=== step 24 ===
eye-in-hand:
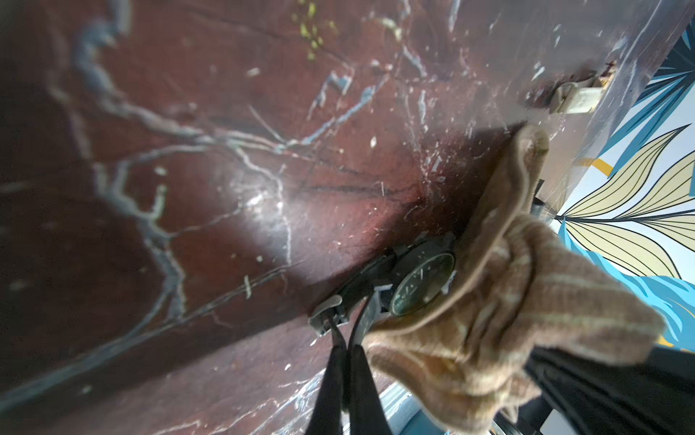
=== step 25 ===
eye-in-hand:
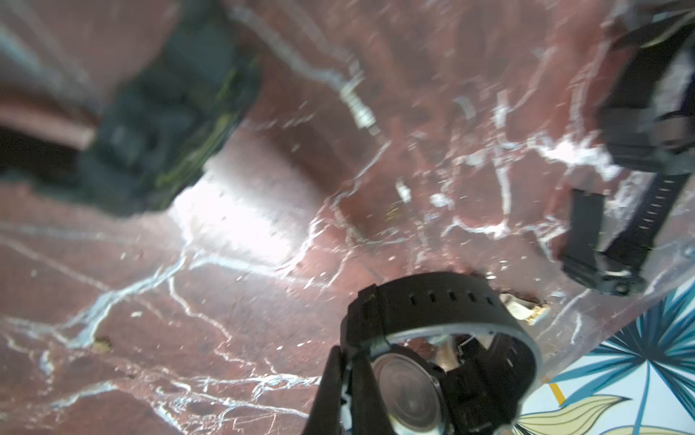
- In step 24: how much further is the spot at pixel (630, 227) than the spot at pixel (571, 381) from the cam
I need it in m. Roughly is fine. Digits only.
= 0.39
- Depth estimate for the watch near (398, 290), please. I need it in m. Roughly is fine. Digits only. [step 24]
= 0.11
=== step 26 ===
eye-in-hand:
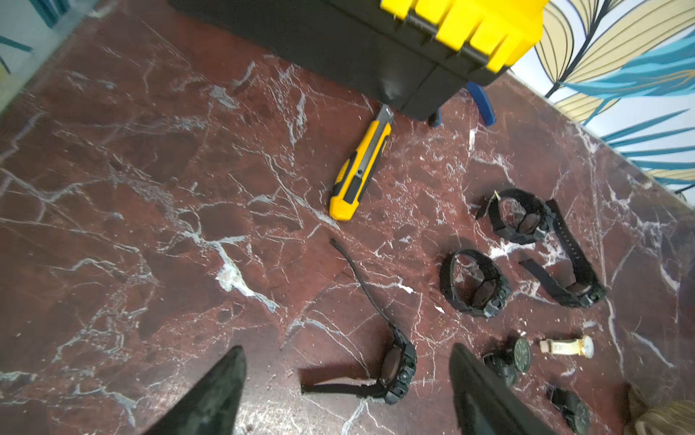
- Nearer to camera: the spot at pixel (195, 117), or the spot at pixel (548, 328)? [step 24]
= spot at pixel (195, 117)
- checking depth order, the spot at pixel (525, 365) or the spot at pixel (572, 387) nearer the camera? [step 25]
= spot at pixel (525, 365)
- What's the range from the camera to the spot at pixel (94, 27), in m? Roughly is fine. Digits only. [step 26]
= 0.24
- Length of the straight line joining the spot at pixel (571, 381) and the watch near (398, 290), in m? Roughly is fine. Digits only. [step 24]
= 0.07
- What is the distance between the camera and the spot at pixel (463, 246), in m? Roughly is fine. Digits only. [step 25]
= 0.19
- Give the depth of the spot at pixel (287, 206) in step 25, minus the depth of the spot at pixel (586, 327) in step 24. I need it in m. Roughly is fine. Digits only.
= 0.04
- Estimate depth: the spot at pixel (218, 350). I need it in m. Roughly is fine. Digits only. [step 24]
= 0.08
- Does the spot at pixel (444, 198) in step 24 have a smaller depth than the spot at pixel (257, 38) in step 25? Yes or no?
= No.
